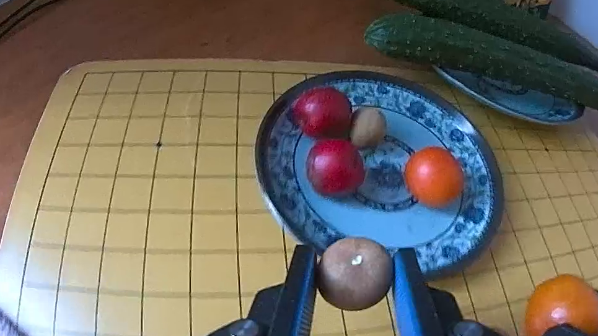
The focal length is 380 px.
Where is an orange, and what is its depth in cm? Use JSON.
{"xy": [433, 174], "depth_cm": 19.7}
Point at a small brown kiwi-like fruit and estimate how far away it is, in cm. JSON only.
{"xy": [357, 267], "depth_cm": 11.0}
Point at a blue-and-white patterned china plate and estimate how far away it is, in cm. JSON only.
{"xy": [447, 239], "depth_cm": 20.2}
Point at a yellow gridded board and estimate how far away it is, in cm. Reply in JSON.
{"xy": [140, 233], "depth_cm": 16.8}
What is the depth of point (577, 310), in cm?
11.4
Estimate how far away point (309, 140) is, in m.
0.224
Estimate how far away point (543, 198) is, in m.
0.248
